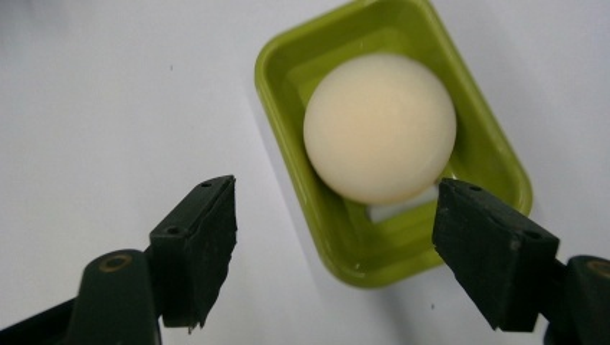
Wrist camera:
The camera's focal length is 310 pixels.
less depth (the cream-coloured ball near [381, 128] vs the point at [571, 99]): The cream-coloured ball near [381, 128]
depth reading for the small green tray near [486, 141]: 5.2 in
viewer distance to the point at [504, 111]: 6.4 in
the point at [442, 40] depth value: 5.5 in
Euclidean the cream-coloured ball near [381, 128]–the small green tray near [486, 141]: 1.8 in
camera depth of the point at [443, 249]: 3.6 in
